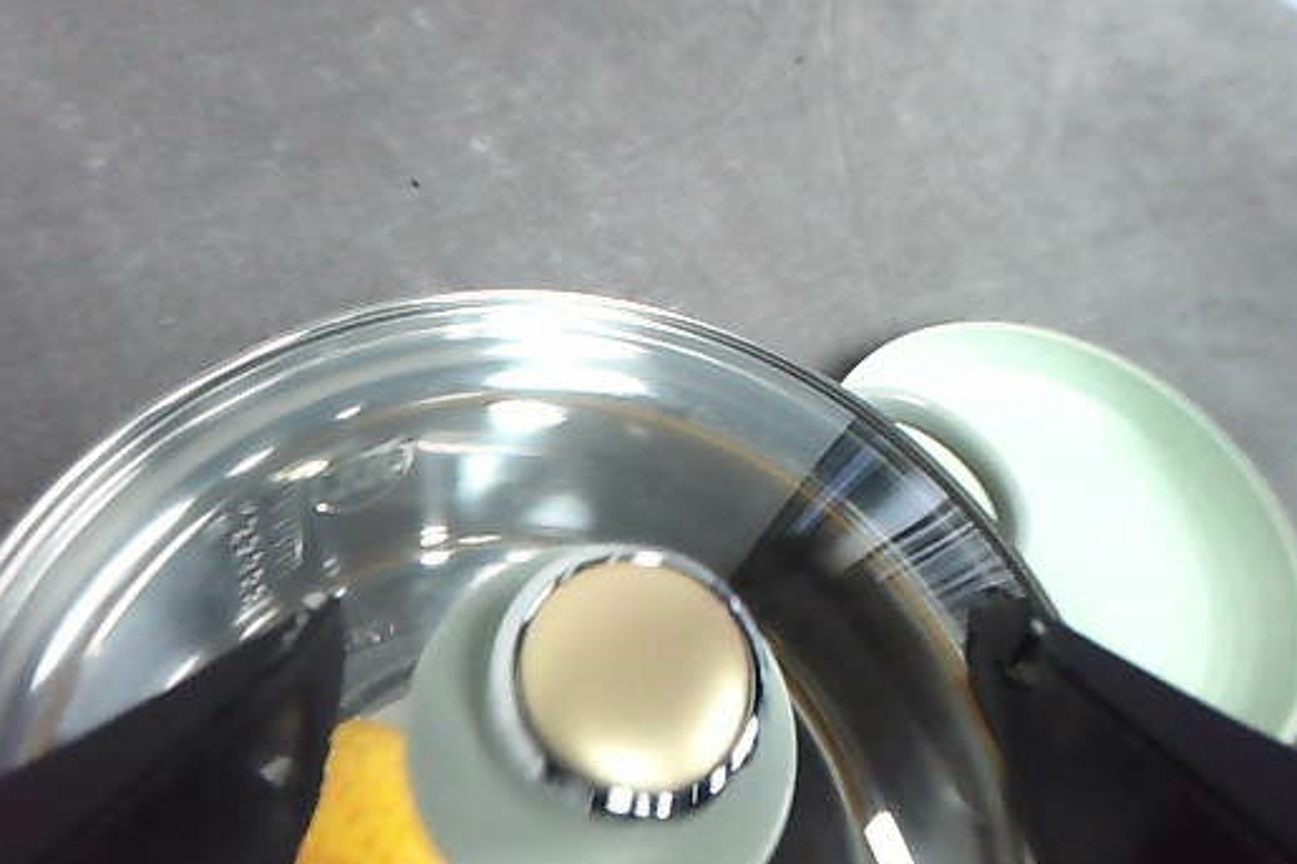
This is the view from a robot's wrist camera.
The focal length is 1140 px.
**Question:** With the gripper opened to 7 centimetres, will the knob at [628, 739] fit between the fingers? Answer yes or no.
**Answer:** Yes

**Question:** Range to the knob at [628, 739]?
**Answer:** 7.0 inches

